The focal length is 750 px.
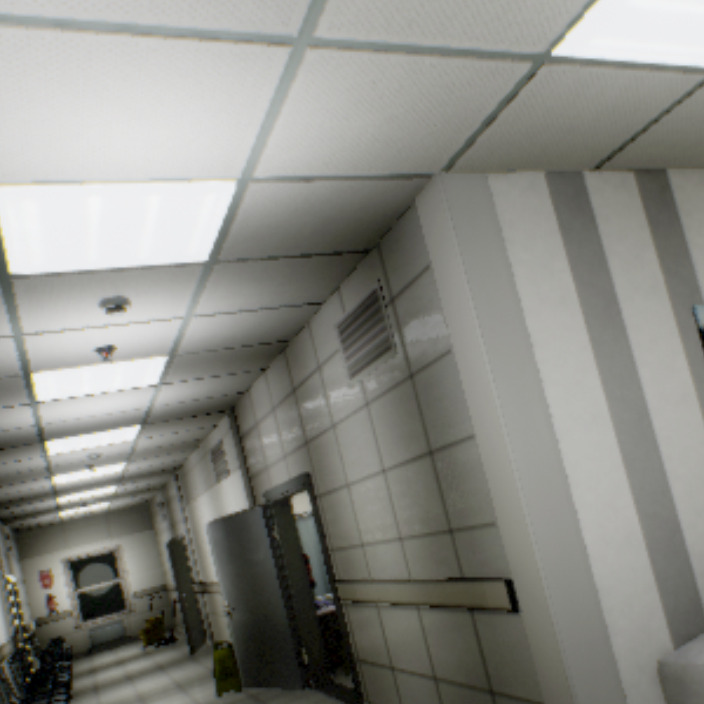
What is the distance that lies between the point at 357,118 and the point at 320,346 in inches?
119

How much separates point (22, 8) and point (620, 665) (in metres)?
3.56

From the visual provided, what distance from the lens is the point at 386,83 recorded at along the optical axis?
303cm

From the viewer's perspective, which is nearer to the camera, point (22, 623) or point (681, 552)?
point (681, 552)

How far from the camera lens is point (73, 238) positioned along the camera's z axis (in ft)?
12.7

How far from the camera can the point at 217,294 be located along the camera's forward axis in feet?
16.7

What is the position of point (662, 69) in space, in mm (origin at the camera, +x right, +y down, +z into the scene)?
(1419, -1270, 3317)

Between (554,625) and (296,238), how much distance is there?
8.26 feet

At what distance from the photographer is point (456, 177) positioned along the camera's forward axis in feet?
13.0

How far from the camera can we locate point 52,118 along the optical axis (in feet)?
9.48

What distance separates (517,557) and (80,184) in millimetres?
2596

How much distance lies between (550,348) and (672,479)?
3.38 ft

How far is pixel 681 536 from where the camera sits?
3837 mm

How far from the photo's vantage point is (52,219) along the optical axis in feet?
11.9

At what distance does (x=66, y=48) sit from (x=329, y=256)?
7.91 ft

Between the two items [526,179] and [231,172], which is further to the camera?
[526,179]

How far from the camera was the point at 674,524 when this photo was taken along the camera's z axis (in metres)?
3.84

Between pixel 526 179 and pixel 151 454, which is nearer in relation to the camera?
pixel 526 179

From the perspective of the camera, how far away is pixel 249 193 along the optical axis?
3.75 metres

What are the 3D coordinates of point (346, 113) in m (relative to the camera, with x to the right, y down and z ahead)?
(0.01, -0.95, 3.19)

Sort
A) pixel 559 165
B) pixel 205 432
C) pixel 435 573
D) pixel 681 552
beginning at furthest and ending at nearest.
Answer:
pixel 205 432 > pixel 435 573 > pixel 559 165 > pixel 681 552

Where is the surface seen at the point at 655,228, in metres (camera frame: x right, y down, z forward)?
(1.85, -0.74, 4.37)

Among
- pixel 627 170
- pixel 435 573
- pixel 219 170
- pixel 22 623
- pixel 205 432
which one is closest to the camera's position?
pixel 219 170
